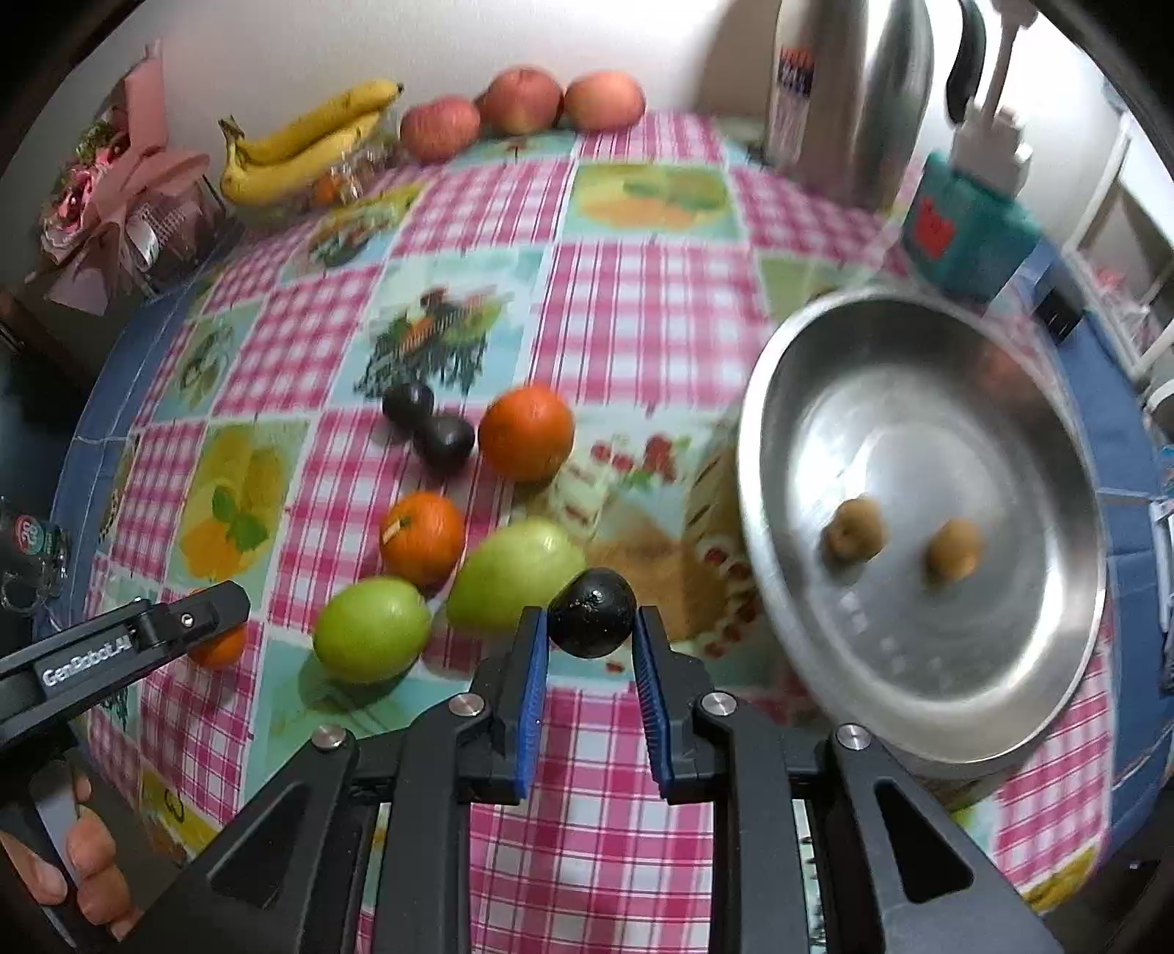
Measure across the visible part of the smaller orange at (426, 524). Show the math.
Real size ~ 3.6 cm
Endpoints: (401, 578), (441, 495)
Size in the image = sqrt((441 - 401)**2 + (578 - 495)**2) = 92 px
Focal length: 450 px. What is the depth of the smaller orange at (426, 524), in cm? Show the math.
Depth = focal length * real size / size in the image = 450 * 3.6 / 92 = 17.6 cm
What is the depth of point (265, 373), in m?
0.245
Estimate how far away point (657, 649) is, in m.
0.097
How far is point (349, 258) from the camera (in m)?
0.272
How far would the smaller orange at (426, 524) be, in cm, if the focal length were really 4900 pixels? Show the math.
Depth = focal length * real size / size in the image = 4900 * 3.6 / 92 = 191.7 cm
